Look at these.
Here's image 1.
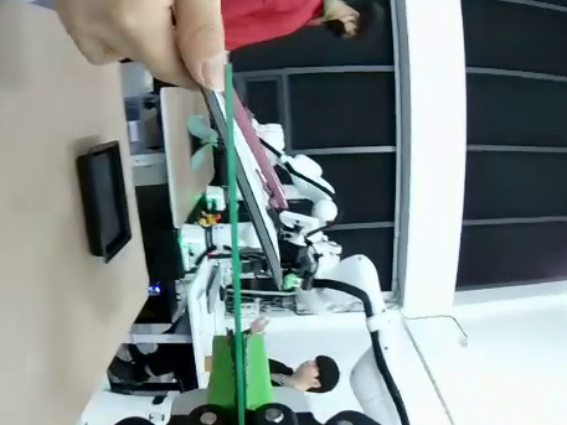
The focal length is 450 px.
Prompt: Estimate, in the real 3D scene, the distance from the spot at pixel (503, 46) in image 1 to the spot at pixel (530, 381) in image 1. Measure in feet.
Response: 11.4 ft.

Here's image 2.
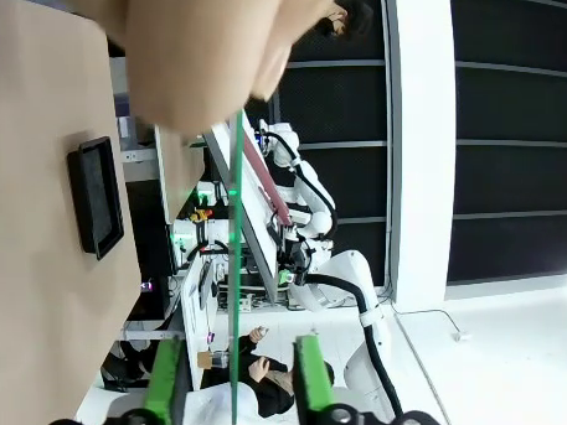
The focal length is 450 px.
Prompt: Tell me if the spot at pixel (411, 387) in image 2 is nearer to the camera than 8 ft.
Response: No.

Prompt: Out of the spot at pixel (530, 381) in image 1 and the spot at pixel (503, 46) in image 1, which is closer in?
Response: The spot at pixel (530, 381) in image 1.

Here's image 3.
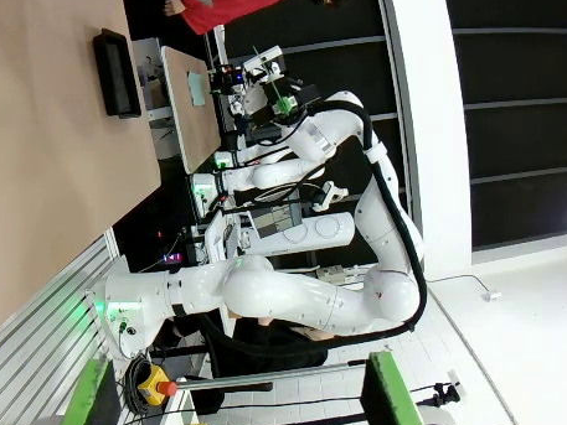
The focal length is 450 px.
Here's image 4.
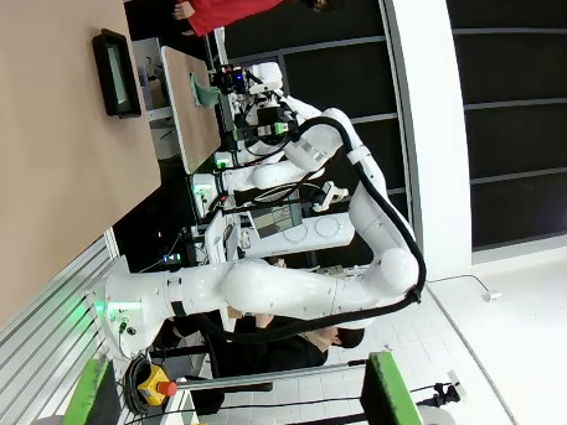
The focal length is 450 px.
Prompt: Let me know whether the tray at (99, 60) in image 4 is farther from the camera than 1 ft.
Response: Yes.

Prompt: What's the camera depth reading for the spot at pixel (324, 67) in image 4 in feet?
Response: 15.2 ft.

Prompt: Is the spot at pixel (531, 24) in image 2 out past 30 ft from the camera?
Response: No.

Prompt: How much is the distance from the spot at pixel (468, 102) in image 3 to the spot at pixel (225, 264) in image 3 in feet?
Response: 14.9 ft.

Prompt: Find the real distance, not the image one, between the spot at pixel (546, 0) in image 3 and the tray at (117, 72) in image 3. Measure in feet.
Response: 17.9 ft.

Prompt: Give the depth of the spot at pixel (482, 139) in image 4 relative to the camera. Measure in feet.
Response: 15.8 ft.

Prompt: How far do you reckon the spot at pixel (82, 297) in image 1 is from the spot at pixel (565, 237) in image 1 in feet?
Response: 19.5 ft.

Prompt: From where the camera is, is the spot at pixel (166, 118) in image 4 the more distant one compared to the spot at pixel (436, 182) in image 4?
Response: No.

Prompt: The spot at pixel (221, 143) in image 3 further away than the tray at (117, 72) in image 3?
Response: Yes.

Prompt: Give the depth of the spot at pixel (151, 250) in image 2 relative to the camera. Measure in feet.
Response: 6.2 ft.

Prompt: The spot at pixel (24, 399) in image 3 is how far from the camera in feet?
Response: 2.0 ft.

